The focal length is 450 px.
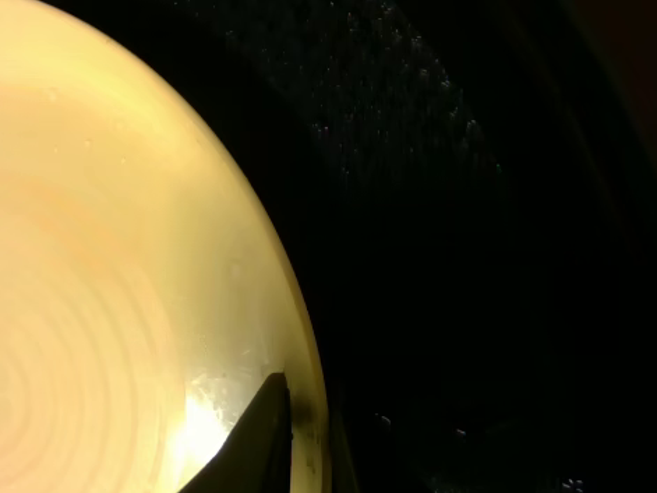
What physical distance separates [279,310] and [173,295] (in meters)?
0.024

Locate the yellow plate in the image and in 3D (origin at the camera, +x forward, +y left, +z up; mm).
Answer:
(43, 278), at (104, 68, -8)

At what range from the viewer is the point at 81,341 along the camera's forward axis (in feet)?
0.339

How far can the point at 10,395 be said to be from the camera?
107 millimetres

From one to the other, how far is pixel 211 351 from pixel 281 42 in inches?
2.73

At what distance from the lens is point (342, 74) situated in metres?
0.098

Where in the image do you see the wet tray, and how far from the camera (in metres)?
[488,278], 0.095 metres

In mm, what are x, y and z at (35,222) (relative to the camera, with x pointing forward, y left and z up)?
(103, 70, 6)

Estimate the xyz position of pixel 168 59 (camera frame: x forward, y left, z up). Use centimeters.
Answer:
(10.3, 3.8, 4.4)

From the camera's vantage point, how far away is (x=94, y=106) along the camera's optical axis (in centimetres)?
9.9

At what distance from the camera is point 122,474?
0.103 metres

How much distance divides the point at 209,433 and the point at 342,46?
9.0cm

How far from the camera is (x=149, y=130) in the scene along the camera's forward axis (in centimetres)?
9.7

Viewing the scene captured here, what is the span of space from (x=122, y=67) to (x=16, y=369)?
0.077m

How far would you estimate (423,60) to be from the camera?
0.096 m

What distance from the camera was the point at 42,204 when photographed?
0.103 m
